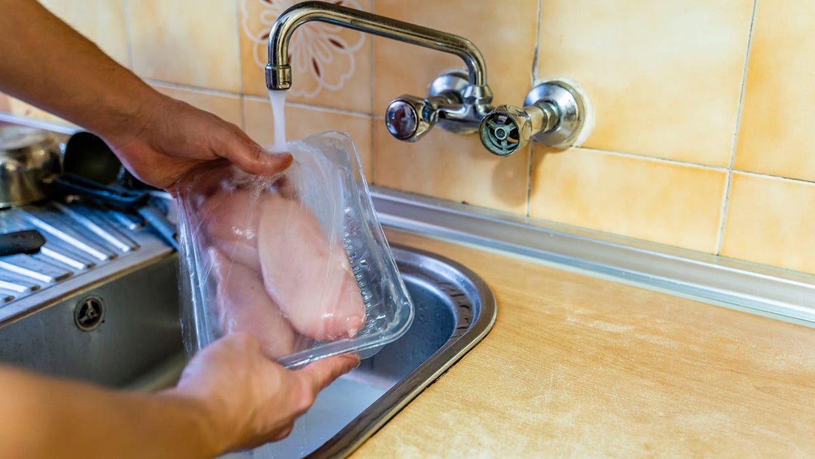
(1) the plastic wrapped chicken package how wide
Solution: roughly 15.8 centimeters
